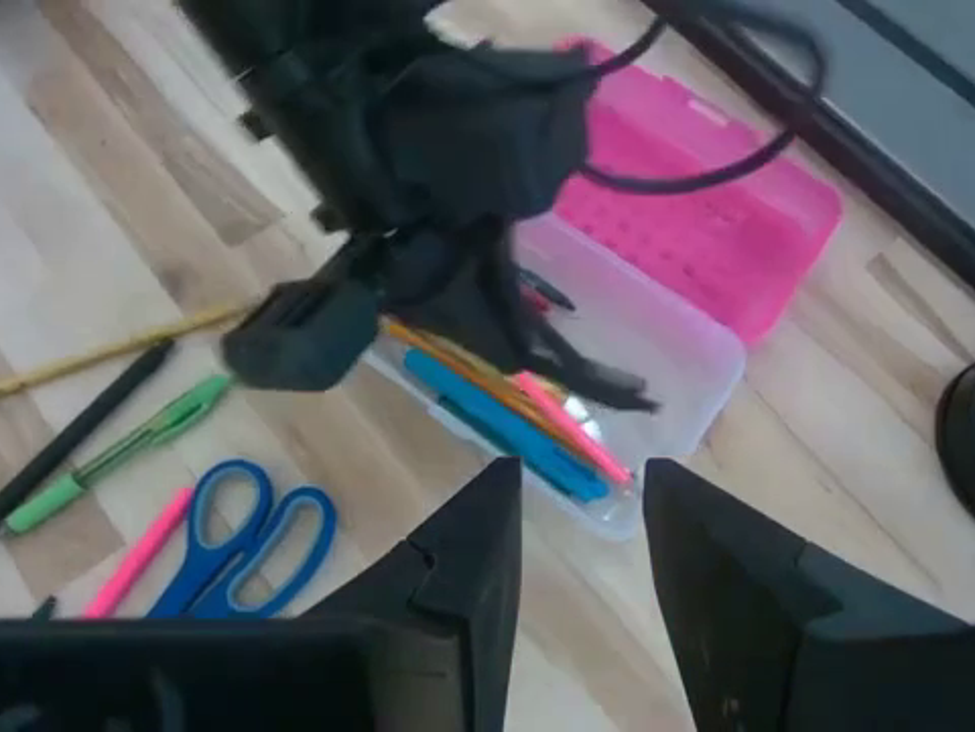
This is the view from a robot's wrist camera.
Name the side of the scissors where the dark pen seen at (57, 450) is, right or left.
left
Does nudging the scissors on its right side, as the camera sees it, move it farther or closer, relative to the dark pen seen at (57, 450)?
closer
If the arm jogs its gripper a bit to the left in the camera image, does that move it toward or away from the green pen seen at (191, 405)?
toward
